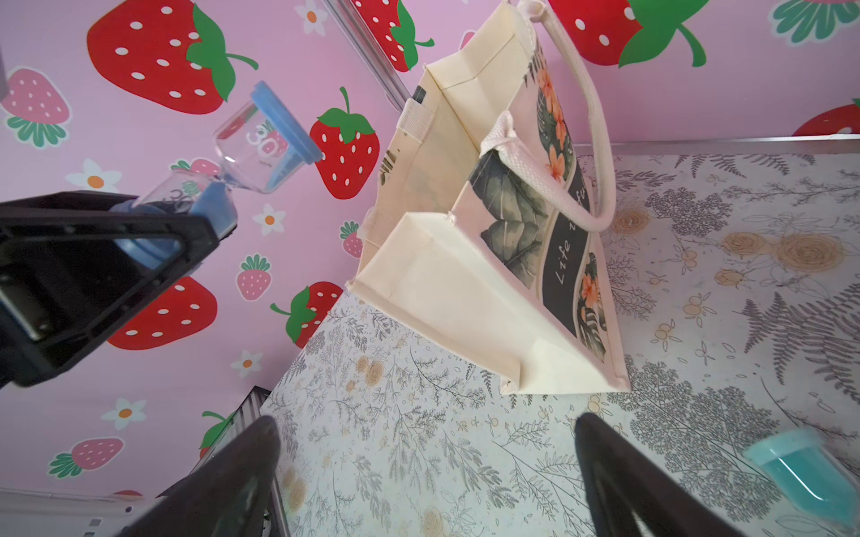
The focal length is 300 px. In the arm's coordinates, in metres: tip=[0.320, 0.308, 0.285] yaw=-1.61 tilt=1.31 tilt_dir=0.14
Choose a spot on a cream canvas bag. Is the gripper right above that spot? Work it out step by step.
Cream canvas bag: pixel (482, 265)
Where the gripper would land: (605, 535)
Gap right in the image ~ 0.011 m (as if seen from straight overhead; perspective puts the point's pixel left of the landing spot)
Gap up in the image ~ 0.106 m
Image right, in the arm's axes = (cos(yaw), sin(yaw)) = (cos(-1.61), sin(-1.61)) = (-0.039, -0.999)
Image up, in the arm's axes = (-sin(yaw), cos(yaw)) = (0.999, -0.039)
Move = gap right * image right + gap up * image up = 0.011 * (-0.039, -0.999) + 0.106 * (0.999, -0.039) = (0.105, -0.015) m
Goal = tip + move = (0.320, 0.308) + (0.105, -0.015) = (0.425, 0.293) m
Length of the move = sqrt(0.105**2 + (-0.015)**2) = 0.106 m
Lined up (within 0.02 m)? 0.106 >= 0.02, so no
